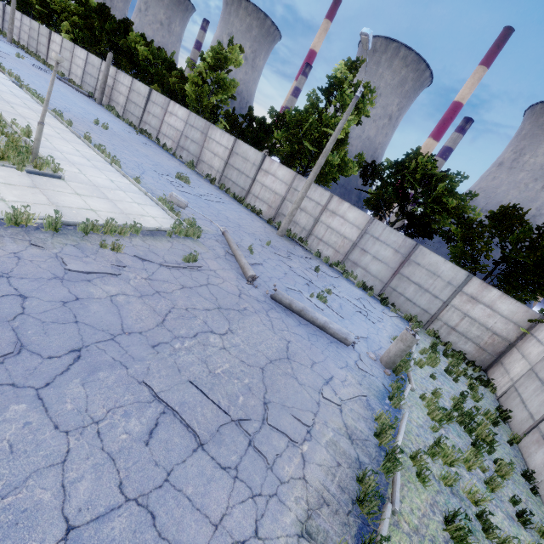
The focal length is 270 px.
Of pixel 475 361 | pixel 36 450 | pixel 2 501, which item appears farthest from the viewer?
pixel 475 361

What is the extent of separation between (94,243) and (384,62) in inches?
3723

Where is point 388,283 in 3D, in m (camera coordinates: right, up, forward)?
(6.80, -0.67, 15.84)

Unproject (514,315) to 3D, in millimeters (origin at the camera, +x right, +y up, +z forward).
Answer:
(11689, -2109, 13102)

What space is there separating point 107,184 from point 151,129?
1794 centimetres

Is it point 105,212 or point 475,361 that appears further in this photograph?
point 475,361

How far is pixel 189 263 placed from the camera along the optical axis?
833 centimetres

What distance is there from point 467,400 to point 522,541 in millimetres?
4938

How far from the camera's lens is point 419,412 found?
7539mm

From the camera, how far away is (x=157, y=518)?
301cm

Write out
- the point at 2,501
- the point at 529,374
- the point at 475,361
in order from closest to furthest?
the point at 2,501 → the point at 529,374 → the point at 475,361

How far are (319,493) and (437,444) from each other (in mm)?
3622

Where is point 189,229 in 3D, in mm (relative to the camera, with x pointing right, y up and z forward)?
(-3061, 1586, 10047)

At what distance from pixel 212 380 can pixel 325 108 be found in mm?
19987

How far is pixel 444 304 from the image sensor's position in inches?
569

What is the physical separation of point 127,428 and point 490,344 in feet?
53.8

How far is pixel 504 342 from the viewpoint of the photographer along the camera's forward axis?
1338 centimetres

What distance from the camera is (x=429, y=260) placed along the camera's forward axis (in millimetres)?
14703

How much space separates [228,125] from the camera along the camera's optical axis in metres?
24.5

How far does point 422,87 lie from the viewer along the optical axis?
79062mm

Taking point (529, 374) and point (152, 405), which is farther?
point (529, 374)

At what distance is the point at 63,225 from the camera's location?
6.81 m

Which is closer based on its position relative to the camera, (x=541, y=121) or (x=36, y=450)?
(x=36, y=450)
